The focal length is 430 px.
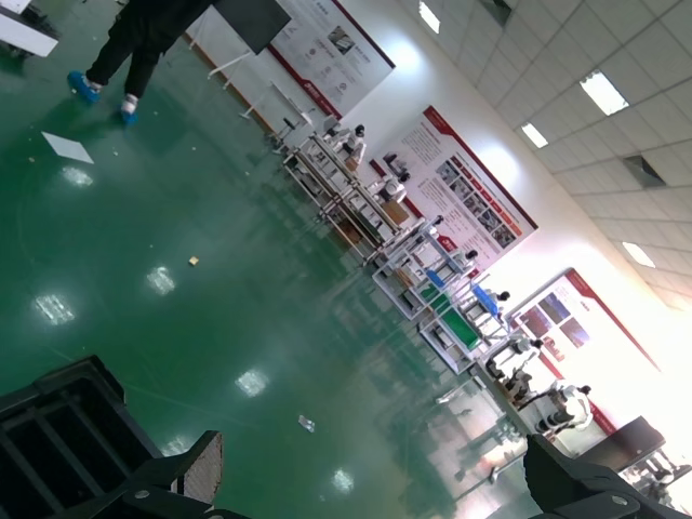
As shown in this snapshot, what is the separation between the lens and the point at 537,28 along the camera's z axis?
453.5 cm

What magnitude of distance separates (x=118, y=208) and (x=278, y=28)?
493.9cm

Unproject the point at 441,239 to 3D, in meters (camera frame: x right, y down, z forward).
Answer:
(1.508, -0.369, 6.856)

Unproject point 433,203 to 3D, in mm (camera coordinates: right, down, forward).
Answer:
(1361, -941, 6819)

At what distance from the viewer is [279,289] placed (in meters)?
3.487

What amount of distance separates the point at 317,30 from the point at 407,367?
5277mm

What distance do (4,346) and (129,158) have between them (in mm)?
1936

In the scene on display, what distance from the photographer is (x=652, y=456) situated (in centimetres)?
610.9

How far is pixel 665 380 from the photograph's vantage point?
6805 mm

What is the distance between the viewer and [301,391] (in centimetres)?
266.3

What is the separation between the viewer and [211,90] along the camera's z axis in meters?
6.457

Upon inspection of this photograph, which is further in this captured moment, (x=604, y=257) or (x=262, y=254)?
(x=604, y=257)

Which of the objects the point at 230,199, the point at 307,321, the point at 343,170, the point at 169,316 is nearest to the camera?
the point at 169,316

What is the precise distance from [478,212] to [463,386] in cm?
271.3

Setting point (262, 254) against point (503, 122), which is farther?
point (503, 122)

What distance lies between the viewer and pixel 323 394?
288.2cm

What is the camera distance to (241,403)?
6.990ft

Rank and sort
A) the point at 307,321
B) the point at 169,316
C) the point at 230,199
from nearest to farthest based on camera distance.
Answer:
the point at 169,316 < the point at 307,321 < the point at 230,199

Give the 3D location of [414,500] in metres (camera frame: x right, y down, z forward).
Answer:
(0.453, 1.624, 2.871)

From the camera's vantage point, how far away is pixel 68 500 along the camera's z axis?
16.31 inches

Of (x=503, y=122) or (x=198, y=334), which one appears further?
(x=503, y=122)

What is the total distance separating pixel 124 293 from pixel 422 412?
3097mm

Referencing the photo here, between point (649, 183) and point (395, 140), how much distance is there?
351.1cm
